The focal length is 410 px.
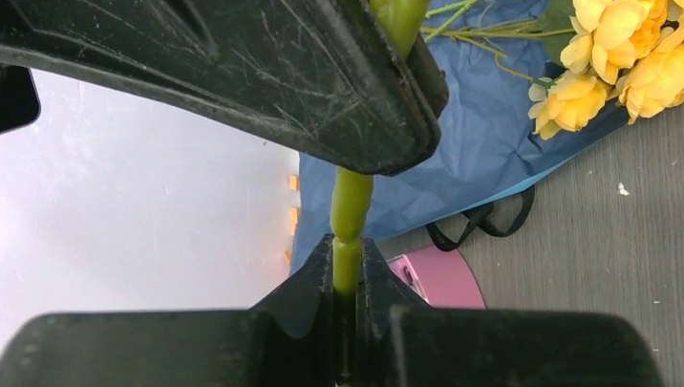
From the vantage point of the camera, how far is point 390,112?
6.1 centimetres

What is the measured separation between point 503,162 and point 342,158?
1.155 ft

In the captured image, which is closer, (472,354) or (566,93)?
(472,354)

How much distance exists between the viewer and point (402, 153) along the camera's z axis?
0.06m

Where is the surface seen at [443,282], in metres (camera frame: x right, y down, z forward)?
(0.102, 0.088, 0.409)

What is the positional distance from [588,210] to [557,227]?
31 millimetres

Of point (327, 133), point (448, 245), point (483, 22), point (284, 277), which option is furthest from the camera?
point (284, 277)

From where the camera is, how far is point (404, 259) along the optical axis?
0.42m

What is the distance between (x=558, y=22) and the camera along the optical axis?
1.012ft

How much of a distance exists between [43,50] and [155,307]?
62.9cm

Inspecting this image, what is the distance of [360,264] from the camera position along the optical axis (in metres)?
0.10

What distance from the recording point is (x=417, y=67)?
71 mm

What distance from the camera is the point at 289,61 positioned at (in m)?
0.06

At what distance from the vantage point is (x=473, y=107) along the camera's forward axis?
1.363 feet

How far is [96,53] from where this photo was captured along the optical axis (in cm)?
7.5

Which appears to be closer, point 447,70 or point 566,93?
point 566,93

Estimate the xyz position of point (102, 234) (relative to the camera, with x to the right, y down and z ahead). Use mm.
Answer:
(-342, 59, 596)

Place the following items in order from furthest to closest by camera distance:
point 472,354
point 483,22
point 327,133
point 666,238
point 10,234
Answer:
point 10,234 > point 483,22 > point 666,238 > point 327,133 > point 472,354

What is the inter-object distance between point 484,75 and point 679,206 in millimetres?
198

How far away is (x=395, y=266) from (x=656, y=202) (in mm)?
227

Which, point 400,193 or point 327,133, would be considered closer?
point 327,133

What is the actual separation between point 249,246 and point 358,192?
65.6 centimetres

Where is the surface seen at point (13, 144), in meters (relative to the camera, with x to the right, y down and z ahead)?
(-0.429, -0.064, 0.546)
